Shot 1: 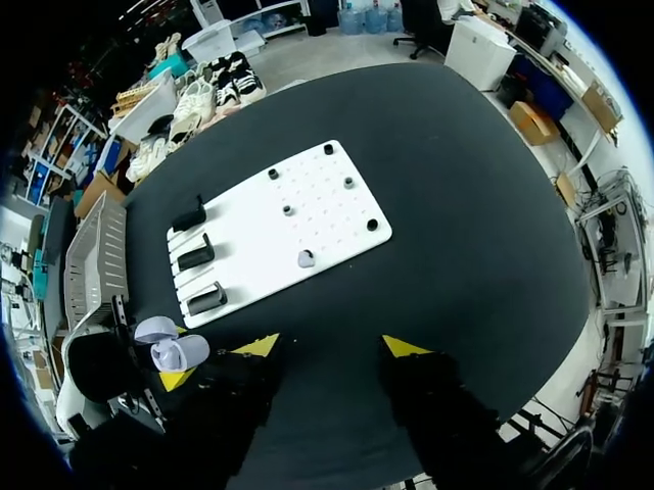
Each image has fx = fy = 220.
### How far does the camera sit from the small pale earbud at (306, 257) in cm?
21.0cm

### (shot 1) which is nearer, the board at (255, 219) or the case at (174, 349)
The case

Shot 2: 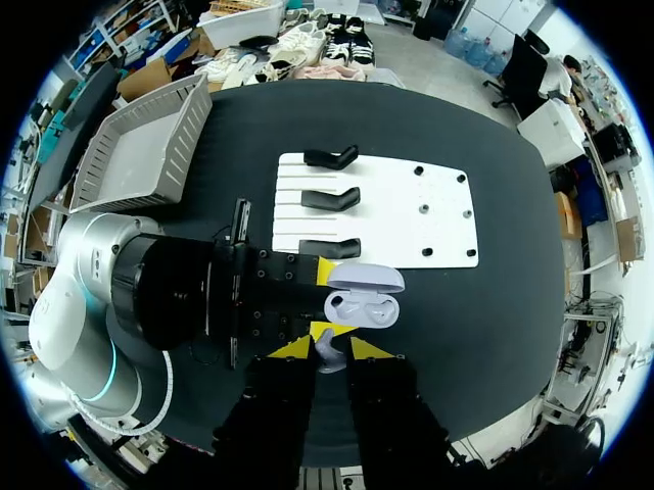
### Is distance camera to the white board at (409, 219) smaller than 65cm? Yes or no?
Yes

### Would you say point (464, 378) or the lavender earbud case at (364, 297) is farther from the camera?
Point (464, 378)

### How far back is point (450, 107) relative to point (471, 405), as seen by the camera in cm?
6.1cm

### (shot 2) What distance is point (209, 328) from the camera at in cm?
13.7cm

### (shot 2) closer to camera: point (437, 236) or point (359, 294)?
Point (359, 294)

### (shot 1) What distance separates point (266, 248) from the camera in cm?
25.0cm

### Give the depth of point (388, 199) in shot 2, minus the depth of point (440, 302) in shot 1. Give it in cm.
5.1cm

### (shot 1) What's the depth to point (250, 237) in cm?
25.4cm

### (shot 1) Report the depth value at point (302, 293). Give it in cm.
24.4cm

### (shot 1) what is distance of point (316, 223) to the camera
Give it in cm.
25.0cm

